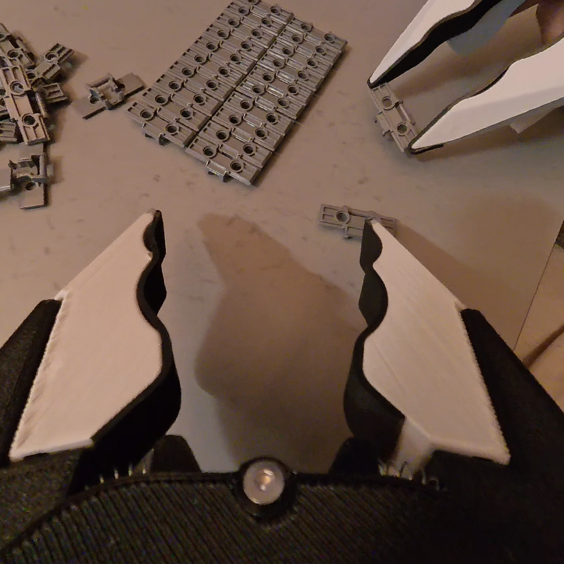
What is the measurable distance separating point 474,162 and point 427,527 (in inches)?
7.99

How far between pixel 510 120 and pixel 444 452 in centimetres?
15.6

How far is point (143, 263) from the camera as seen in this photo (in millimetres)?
101

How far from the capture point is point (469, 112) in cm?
15.8

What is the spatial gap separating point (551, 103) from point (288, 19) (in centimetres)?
15.3

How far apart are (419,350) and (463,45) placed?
0.196 metres

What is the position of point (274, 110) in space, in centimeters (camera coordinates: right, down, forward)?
(-0.5, -9.5, 18.8)

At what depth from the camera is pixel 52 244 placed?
0.161 meters

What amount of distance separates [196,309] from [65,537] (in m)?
0.115

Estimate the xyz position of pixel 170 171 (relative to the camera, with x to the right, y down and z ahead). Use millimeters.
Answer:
(-58, -58, 179)

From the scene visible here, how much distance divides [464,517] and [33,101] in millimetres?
232

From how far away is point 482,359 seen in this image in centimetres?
7.9

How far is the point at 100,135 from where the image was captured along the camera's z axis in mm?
180

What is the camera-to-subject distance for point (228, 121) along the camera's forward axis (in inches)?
7.19

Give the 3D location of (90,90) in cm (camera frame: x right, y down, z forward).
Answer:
(-10.2, -10.3, 18.0)

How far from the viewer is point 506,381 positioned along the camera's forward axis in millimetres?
75

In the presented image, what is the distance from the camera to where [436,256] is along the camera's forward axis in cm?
18.3

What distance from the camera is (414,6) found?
0.235m
